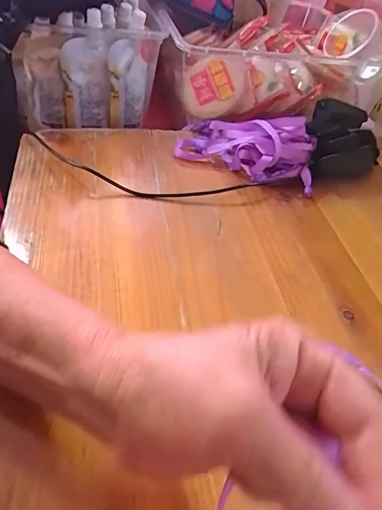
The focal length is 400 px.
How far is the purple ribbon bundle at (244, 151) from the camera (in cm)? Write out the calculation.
Endpoints: (176, 143), (311, 179)
Real span ~ 15.7 cm
Span in pixels = sqrt((311 - 176)**2 + (179 - 143)**2) = 140 px
Depth = focal length * real span / span in pixels = 400 * 15.7 / 140 = 44.9 cm
